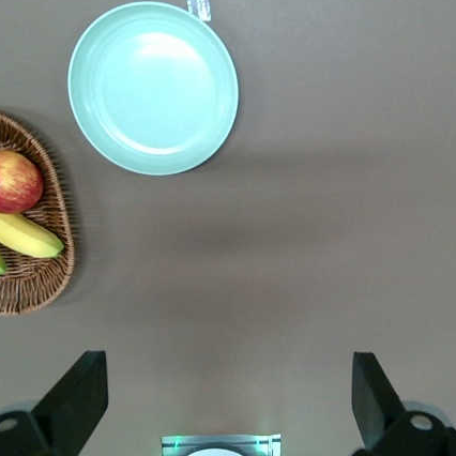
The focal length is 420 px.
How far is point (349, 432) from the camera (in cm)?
68.1
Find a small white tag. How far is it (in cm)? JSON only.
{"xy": [197, 1], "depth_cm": 47.8}
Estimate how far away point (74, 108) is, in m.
0.486
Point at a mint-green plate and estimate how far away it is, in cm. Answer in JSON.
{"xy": [154, 92], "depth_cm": 50.5}
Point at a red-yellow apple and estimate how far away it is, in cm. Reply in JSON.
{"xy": [2, 182], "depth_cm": 46.2}
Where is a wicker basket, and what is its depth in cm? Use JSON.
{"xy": [33, 282], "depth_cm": 56.9}
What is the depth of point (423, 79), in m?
0.509
